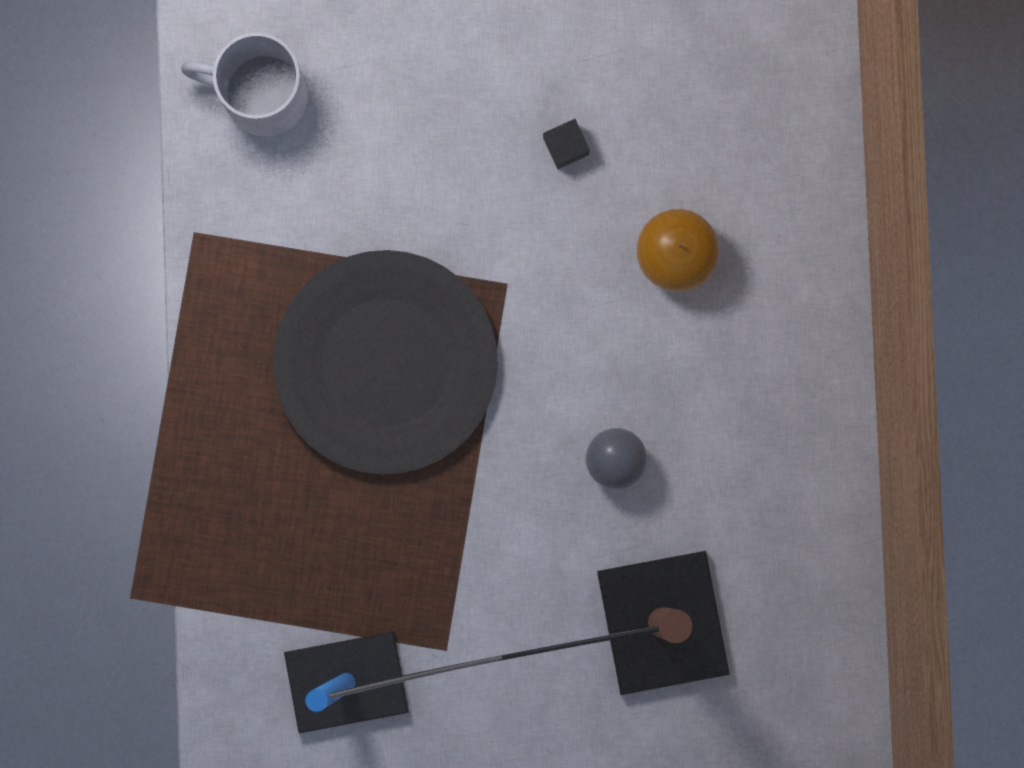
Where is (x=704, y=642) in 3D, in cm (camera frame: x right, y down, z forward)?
(18.4, 24.6, 271.4)

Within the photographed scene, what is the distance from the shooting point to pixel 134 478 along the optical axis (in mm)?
3670

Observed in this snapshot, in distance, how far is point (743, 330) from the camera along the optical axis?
2.749 meters

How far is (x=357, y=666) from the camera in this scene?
2712mm

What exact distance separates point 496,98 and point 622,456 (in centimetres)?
37.5

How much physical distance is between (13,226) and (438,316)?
1.118 meters

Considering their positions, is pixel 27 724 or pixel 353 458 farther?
pixel 27 724

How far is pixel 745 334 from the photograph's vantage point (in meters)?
2.749

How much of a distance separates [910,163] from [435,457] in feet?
1.794

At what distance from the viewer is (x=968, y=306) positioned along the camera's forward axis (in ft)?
12.087

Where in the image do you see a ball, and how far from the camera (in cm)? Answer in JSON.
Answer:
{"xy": [616, 458], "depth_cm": 268.2}

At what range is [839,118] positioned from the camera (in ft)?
9.066

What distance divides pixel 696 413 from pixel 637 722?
0.302 metres

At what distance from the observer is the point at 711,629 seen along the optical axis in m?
2.715

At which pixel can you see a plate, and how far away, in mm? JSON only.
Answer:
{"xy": [385, 362], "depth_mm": 2743}

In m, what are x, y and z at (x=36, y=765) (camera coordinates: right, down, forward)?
(-0.609, 0.489, 3.644)

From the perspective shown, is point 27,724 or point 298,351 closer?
point 298,351

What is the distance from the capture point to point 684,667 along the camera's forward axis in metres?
2.712

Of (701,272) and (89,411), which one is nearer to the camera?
(701,272)
